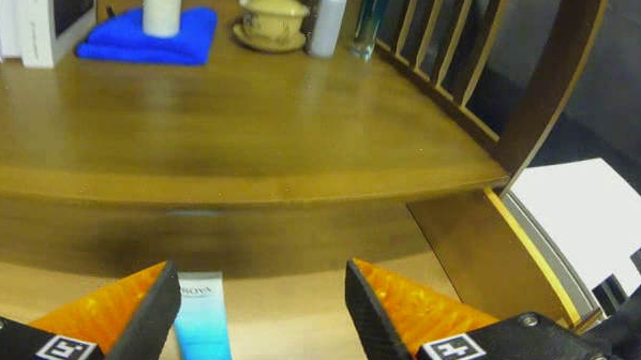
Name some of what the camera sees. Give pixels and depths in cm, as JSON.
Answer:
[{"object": "saucer", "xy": [259, 45], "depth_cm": 35.5}, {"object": "countertop", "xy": [188, 128], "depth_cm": 23.4}, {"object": "folded blue cloth", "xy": [147, 46], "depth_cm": 28.5}, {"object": "teal bottle", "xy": [372, 10], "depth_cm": 39.0}, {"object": "blue-and-white tube", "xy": [205, 331], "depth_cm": 21.4}]

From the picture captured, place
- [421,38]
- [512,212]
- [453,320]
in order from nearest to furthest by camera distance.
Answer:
[453,320] → [421,38] → [512,212]

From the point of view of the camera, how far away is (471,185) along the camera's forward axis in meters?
0.266

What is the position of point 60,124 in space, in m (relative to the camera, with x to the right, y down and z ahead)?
(-0.182, -0.038, 0.196)

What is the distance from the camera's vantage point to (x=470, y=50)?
0.340 meters

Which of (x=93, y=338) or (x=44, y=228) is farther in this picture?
(x=44, y=228)

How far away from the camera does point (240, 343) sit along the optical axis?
23.4 cm

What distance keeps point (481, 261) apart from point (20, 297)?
38.1cm

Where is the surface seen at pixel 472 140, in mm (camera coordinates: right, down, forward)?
(148, -37, 318)

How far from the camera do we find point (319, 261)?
304 millimetres

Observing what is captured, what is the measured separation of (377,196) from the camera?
0.759ft

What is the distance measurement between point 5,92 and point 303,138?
259 millimetres

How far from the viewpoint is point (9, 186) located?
0.146 metres

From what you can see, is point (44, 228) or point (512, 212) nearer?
point (44, 228)

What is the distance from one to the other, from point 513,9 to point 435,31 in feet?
2.457

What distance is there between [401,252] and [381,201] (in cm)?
12.4

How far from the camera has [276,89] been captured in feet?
1.007

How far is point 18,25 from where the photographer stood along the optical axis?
19.7cm
